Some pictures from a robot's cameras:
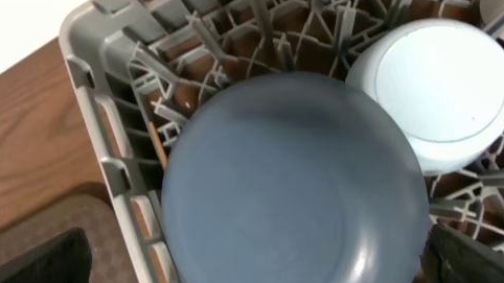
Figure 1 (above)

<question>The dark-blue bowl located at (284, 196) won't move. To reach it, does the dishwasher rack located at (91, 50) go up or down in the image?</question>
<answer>Down</answer>
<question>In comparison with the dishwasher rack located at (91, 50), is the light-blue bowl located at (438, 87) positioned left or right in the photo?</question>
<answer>Right</answer>
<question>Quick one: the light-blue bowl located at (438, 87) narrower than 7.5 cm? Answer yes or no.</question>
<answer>No</answer>
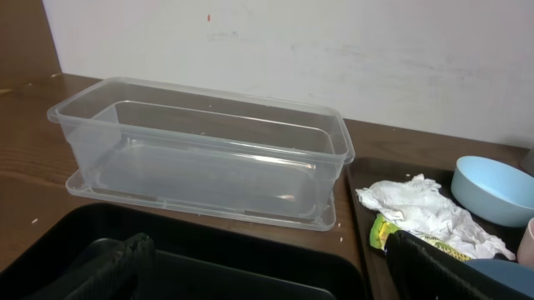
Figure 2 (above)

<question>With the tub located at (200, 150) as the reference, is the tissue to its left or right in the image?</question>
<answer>Right</answer>
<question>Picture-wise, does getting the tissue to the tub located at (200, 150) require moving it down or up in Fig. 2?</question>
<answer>Up</answer>
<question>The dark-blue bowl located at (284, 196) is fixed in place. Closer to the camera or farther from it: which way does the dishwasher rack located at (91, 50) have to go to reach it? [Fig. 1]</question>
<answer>Closer</answer>
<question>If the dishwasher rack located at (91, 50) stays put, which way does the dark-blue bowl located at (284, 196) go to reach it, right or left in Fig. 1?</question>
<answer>Left</answer>
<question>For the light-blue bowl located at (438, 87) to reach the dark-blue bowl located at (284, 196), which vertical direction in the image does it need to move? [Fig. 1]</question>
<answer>Down</answer>
